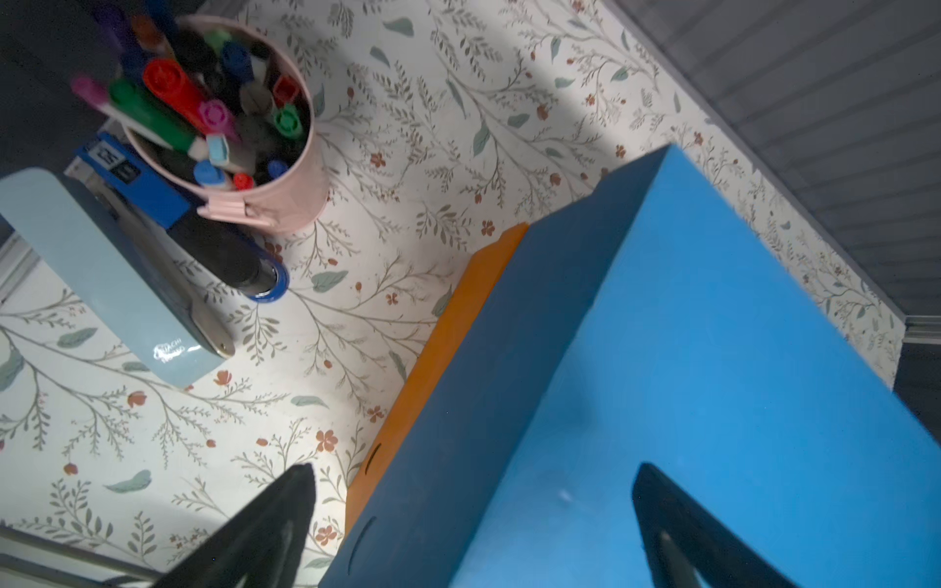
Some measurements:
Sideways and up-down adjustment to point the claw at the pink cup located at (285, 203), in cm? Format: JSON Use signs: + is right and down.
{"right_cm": -12.5, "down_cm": -3.8}
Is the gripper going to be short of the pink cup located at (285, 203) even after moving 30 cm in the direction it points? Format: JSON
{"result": false}
